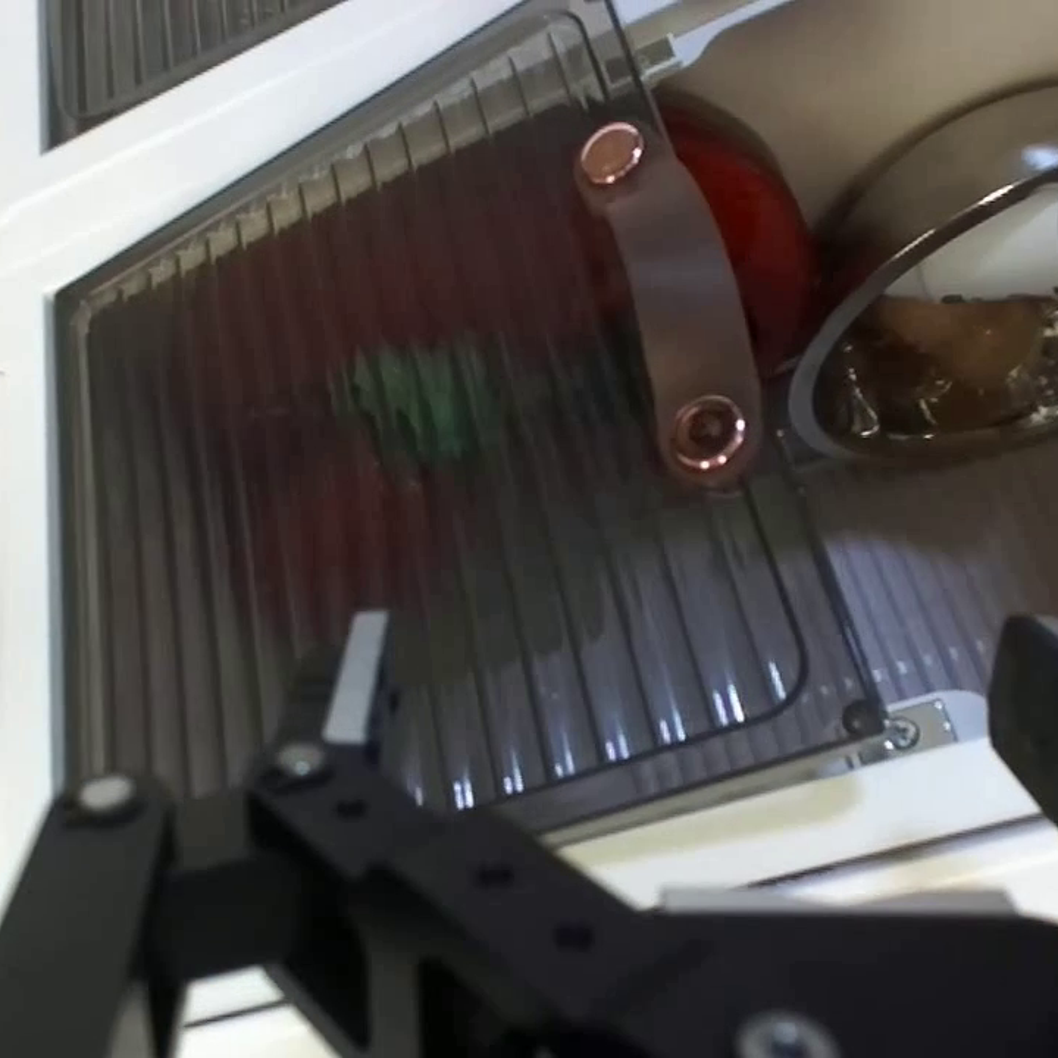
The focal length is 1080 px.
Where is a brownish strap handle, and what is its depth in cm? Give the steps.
Location: (637, 185)
Endpoints: (636, 314), (733, 284)
Size in pixels = √((733 - 636)² + (314 - 284)²) = 102 px
Physical size ≈ 2.2 cm
Distance = focal length · physical size / size in pixels = 1080 · 2.2 / 102 = 23.3 cm
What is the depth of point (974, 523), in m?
0.479
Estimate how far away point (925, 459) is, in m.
0.478
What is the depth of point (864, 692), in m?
0.211
